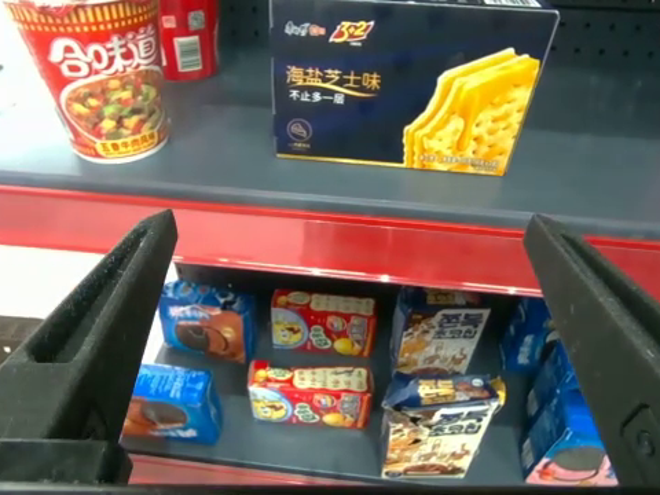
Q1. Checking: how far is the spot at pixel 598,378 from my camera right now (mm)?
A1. I'd estimate 95 millimeters.

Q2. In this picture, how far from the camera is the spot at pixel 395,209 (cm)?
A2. It's about 30.0 centimeters away.

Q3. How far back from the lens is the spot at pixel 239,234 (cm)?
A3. The spot at pixel 239,234 sits about 31.5 centimeters away.

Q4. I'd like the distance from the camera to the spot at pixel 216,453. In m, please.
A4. The camera is 0.546 meters from the spot at pixel 216,453.

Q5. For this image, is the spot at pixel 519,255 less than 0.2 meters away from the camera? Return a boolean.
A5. False

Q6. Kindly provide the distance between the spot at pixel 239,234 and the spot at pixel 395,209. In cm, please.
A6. Straight line: 10.9 centimeters.

